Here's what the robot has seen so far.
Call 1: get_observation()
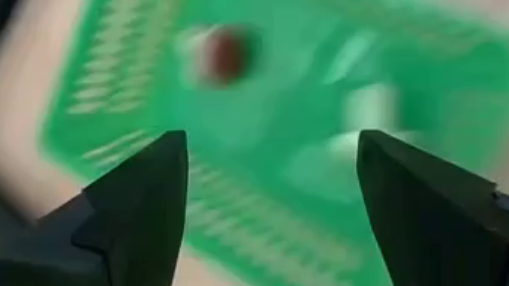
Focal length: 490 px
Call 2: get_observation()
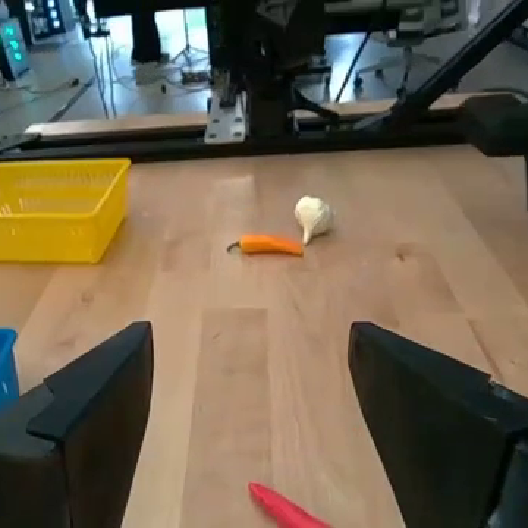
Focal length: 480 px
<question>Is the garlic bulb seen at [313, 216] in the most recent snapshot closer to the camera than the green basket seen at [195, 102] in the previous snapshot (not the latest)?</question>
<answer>no</answer>
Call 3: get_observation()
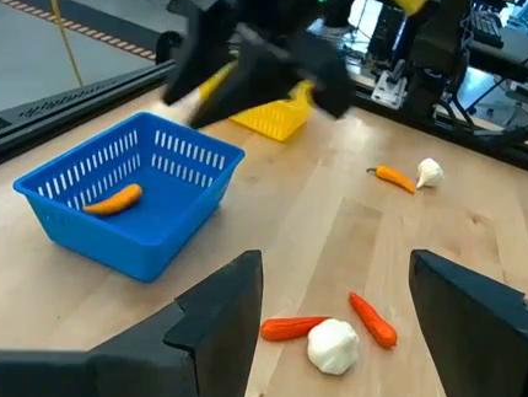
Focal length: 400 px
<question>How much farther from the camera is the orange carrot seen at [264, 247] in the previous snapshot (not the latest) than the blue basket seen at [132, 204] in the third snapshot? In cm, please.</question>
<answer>5.8 cm</answer>
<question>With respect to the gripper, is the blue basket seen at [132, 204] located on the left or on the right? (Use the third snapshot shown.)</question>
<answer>left</answer>
